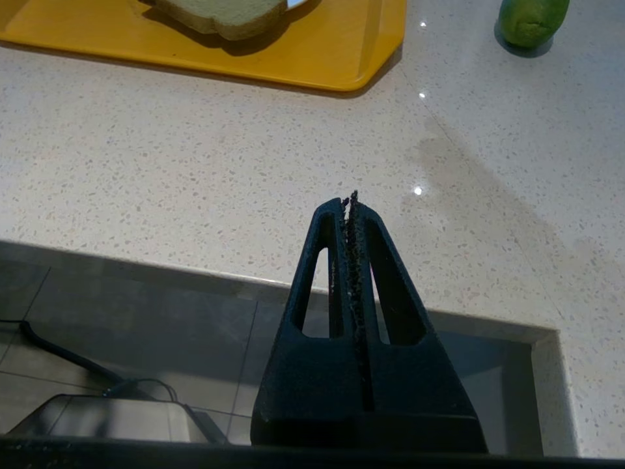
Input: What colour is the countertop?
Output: The countertop is white with small grey speckles.
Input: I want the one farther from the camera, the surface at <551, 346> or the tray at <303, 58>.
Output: tray at <303, 58>
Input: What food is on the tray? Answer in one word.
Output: Bread
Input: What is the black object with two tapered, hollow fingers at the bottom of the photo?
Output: It is the gripper.
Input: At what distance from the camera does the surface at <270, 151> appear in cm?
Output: 34.5
